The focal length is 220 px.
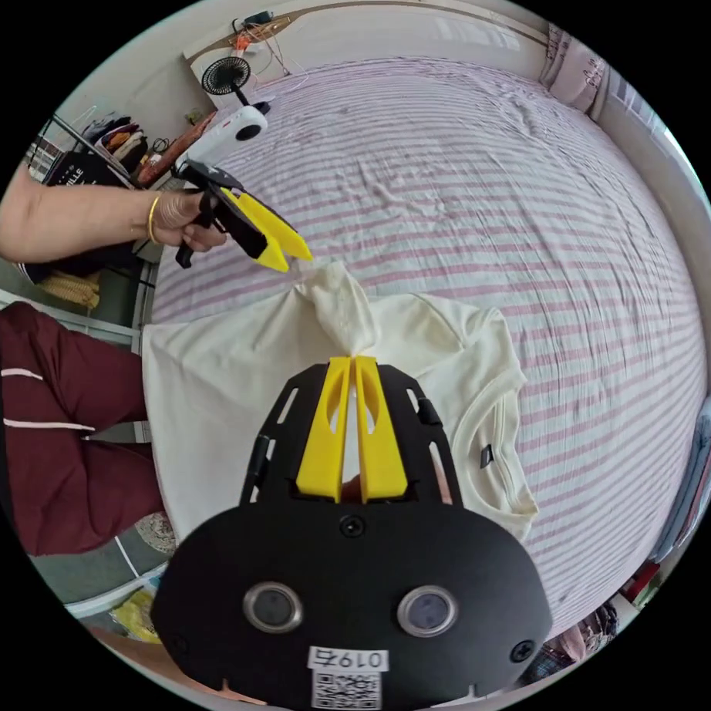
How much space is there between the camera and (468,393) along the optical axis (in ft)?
0.74

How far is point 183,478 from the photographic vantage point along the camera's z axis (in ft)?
0.89

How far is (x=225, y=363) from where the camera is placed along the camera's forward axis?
0.28 m

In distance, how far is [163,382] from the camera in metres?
0.30

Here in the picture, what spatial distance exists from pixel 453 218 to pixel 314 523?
0.37 metres

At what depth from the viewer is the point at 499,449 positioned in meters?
0.21

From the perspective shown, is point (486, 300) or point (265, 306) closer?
point (486, 300)

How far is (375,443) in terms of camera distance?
0.07 m

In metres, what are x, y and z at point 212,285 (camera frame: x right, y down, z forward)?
(-0.248, -0.122, 0.316)

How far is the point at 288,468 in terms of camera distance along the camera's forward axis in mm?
62

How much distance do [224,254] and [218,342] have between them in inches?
6.61

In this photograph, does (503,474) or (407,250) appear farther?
(407,250)

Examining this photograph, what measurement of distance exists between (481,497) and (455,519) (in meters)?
0.25

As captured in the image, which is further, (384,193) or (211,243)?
(384,193)

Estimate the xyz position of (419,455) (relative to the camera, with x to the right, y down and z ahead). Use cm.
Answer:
(2.2, 3.3, 6.6)

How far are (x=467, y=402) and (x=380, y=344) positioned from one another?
0.12 meters

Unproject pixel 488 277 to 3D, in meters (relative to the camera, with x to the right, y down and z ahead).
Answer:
(0.175, -0.103, 0.243)

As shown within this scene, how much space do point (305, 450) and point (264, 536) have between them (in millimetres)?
32

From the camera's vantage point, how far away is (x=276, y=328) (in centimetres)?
27.7

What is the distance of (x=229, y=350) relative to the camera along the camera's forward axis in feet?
0.94

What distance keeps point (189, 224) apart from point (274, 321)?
17.0 centimetres

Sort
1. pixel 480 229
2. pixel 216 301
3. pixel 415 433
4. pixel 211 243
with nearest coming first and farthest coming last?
pixel 415 433 < pixel 211 243 < pixel 480 229 < pixel 216 301

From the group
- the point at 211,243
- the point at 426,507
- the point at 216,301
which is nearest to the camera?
the point at 426,507
